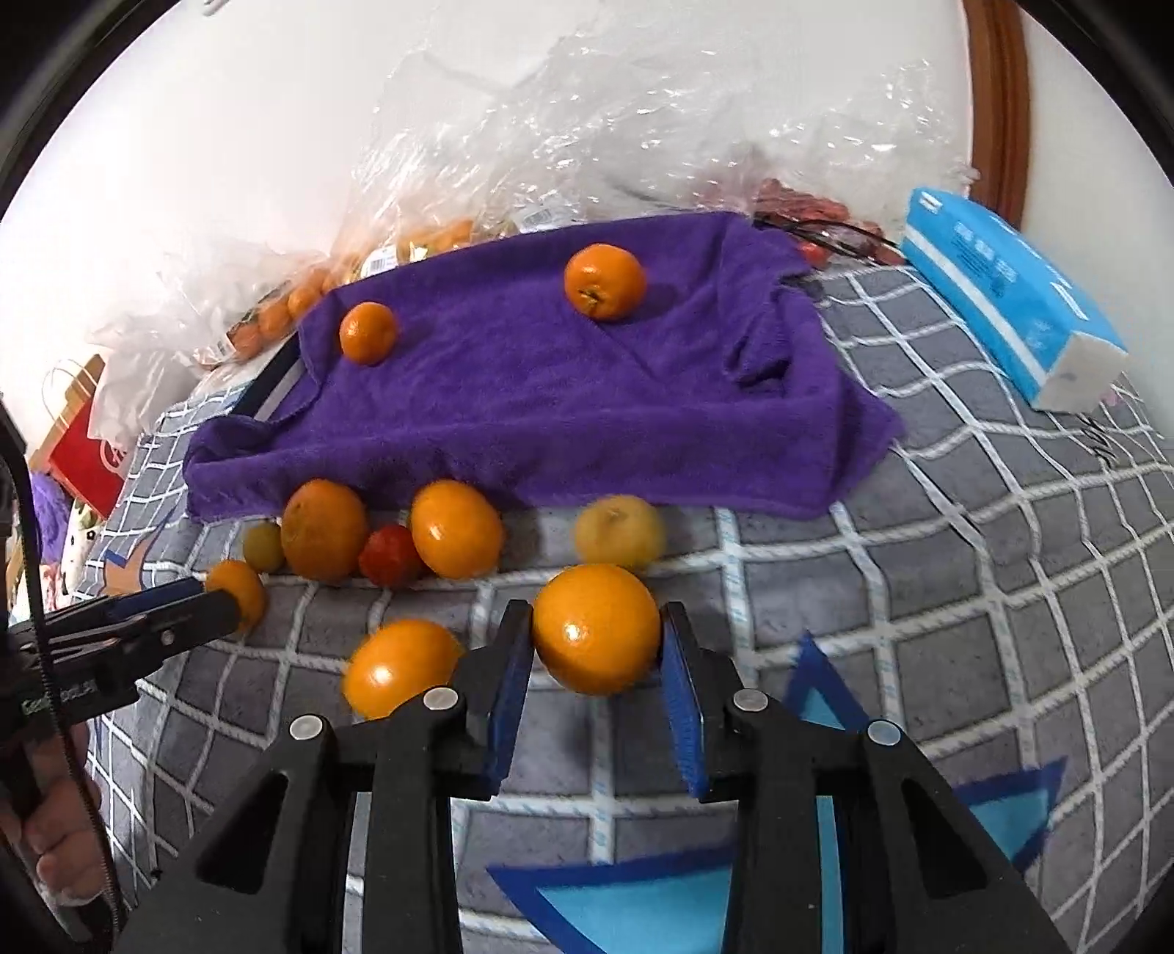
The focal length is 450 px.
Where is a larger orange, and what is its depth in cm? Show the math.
Position in the image: (596, 621)
Edge pixels: (596, 564), (596, 695)
Apparent size = 695 - 564 = 131 px
Real size ~ 3.2 cm
Distance = focal length * real size / apparent size = 450 * 3.2 / 131 = 11.0 cm
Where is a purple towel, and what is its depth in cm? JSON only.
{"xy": [491, 402], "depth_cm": 21.0}
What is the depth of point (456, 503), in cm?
14.5
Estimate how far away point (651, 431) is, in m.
0.139
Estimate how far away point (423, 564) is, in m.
0.154
